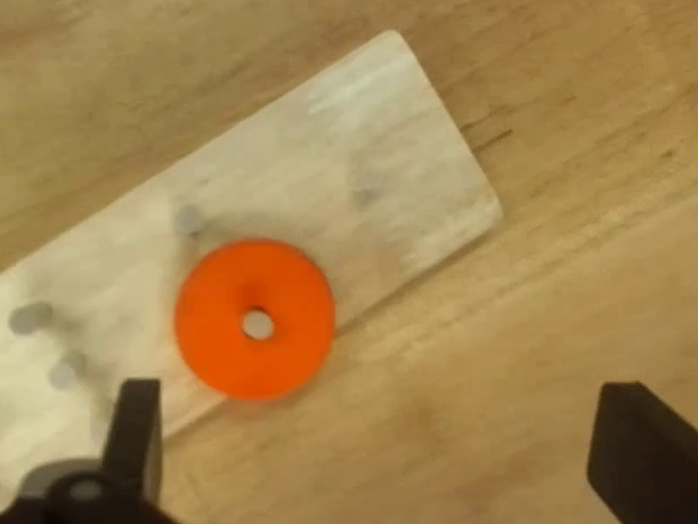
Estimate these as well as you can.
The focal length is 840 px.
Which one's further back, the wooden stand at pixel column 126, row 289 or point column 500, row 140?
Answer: Point column 500, row 140.
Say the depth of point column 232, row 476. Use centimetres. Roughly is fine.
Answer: 21 cm.
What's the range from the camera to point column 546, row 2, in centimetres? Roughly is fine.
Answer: 23 cm.
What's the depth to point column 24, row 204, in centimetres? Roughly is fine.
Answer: 19 cm.
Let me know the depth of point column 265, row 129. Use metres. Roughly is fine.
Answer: 0.20 m.
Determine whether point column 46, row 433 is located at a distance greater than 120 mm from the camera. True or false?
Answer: True.
